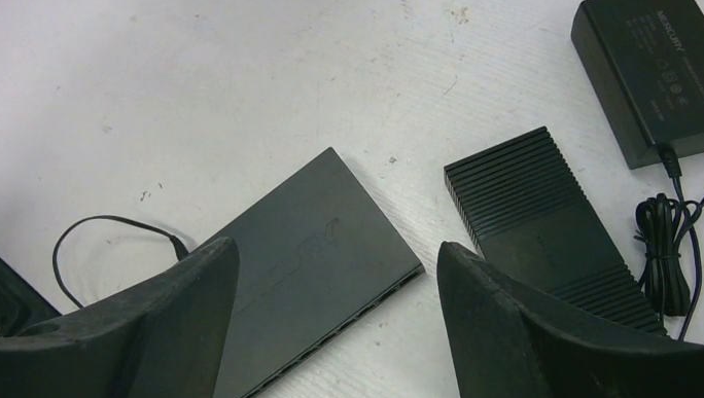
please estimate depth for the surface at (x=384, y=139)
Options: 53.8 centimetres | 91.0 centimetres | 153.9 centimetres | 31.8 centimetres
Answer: 31.8 centimetres
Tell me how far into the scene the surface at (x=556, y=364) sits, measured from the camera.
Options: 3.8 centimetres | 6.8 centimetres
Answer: 6.8 centimetres
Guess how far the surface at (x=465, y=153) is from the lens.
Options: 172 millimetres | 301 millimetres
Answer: 301 millimetres
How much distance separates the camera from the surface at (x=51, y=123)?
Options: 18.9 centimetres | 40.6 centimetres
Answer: 40.6 centimetres
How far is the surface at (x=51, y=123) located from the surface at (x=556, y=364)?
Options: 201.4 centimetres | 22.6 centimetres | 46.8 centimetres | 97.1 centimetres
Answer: 46.8 centimetres
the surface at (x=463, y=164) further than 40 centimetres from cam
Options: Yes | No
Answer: No
